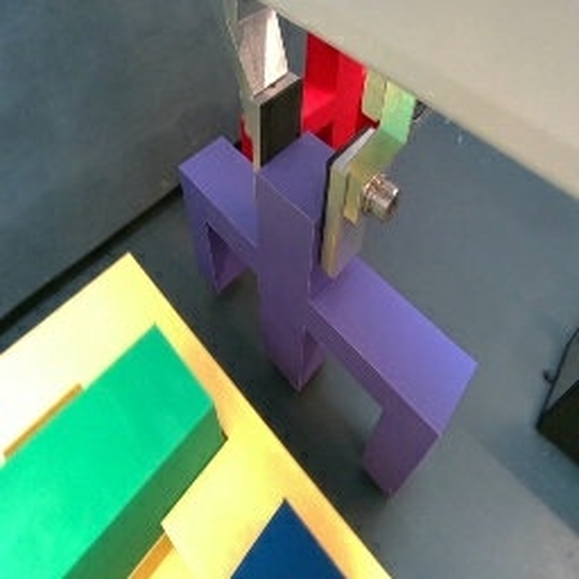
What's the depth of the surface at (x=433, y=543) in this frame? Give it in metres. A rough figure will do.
Approx. 0.17 metres
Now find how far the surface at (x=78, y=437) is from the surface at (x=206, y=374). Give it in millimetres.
Approx. 55 millimetres
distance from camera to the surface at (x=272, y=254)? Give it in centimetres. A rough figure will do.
Approx. 16 centimetres
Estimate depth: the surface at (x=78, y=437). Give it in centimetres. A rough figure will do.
Approx. 12 centimetres
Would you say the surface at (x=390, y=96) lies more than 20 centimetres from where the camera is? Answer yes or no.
No
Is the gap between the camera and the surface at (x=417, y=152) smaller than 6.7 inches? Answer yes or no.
No
